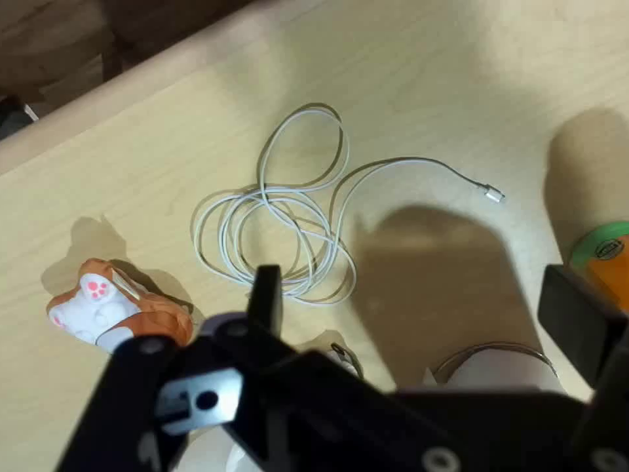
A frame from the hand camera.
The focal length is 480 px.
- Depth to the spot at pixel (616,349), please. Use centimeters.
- 10.4 centimeters.
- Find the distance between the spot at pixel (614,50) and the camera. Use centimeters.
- 39.7 centimeters.
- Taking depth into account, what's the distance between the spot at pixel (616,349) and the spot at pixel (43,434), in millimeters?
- 681 millimeters.
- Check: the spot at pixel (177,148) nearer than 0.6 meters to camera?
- Yes.
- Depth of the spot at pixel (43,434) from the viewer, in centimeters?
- 60.6 centimeters.
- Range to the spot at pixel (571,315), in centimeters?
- 14.0 centimeters.
